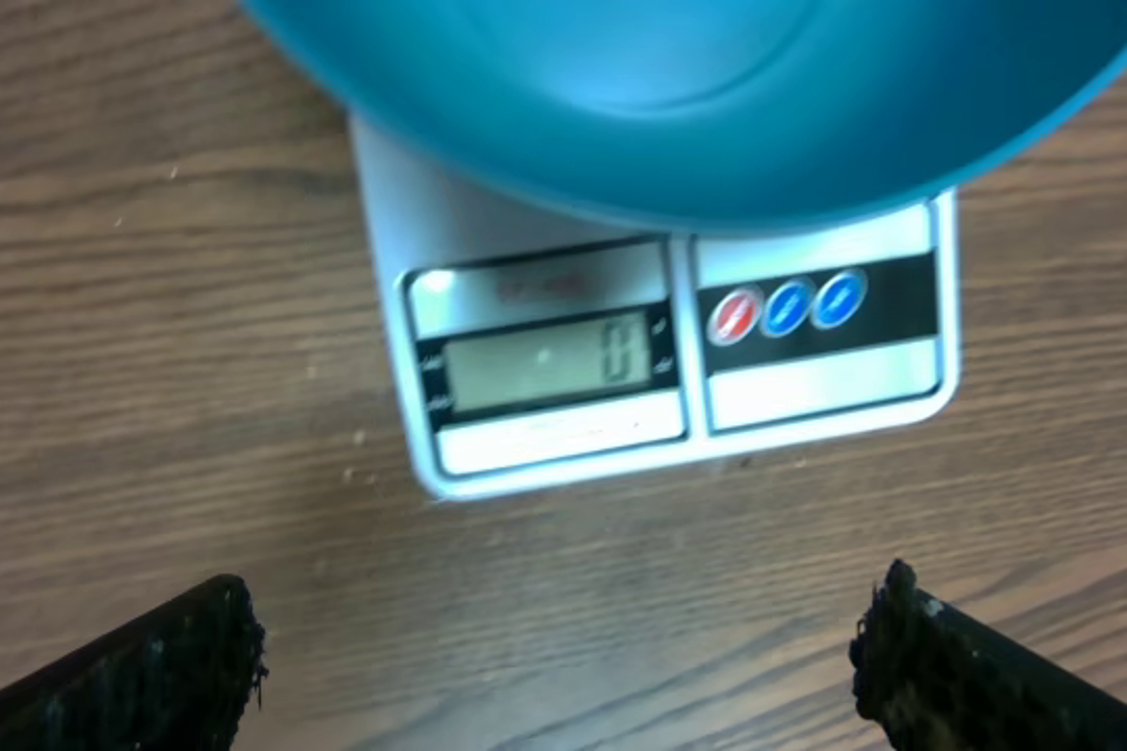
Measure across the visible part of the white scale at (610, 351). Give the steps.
True size ~ 15.4 cm
Opposite edges: (384, 312), (957, 295)
Size in pixels = sqrt((957 - 384)**2 + (312 - 295)**2) = 573 px
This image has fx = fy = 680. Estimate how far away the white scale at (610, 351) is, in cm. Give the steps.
Depth = focal length * true size / size in pixels = 680 * 15.4 / 573 = 18.3 cm
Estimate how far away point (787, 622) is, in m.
0.206
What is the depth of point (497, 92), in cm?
15.6
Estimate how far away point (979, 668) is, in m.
0.073
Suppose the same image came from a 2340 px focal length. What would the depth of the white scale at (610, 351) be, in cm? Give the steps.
Depth = focal length * true size / size in pixels = 2340 * 15.4 / 573 = 62.9 cm
